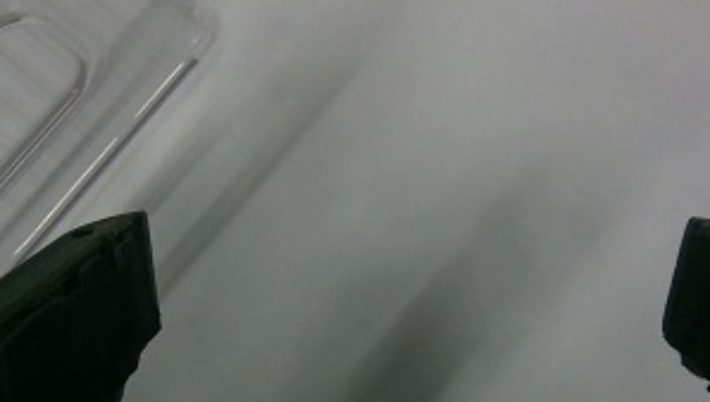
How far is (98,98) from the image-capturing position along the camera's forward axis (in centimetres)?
16.1

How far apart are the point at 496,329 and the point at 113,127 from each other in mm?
131

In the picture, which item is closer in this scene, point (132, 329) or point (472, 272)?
point (132, 329)

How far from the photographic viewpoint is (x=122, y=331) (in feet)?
0.259

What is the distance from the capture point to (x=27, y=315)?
0.061 meters

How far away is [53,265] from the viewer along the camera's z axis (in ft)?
0.235

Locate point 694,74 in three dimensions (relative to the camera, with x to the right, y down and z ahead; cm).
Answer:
(10.6, -3.9, 15.9)

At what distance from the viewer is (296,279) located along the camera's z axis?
153 mm

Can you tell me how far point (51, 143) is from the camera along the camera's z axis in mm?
159

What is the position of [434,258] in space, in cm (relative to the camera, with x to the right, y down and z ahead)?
(2.4, 1.7, 15.4)

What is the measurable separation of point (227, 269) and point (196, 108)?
0.166 feet

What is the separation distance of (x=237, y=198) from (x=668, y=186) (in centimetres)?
13.1

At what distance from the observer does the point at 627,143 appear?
15.7 cm

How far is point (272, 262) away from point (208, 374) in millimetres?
38

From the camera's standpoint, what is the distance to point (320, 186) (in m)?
0.157

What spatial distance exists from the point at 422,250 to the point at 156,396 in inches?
3.51

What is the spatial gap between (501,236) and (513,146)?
28 mm

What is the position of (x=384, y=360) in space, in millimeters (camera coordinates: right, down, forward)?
(9, 47, 150)

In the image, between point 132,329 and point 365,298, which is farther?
point 365,298

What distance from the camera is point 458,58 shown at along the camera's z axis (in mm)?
161
